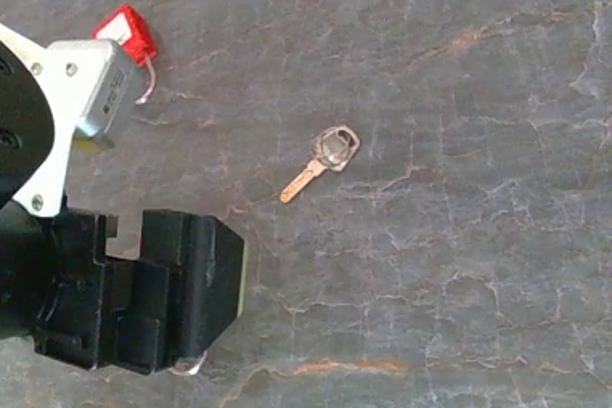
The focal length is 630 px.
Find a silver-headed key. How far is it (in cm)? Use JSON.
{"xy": [336, 145], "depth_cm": 33.6}
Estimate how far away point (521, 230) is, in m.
0.27
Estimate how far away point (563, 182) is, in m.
0.27
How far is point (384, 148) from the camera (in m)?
0.32
